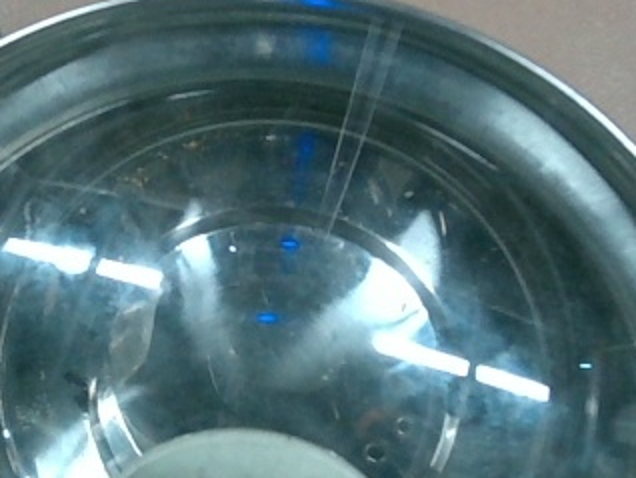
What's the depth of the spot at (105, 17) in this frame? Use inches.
6.4 in
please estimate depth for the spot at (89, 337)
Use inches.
7.8 in
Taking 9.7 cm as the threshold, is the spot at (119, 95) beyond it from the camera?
yes
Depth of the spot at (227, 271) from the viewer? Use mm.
191 mm
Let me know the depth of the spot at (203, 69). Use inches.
6.8 in
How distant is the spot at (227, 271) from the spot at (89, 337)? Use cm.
4.2 cm
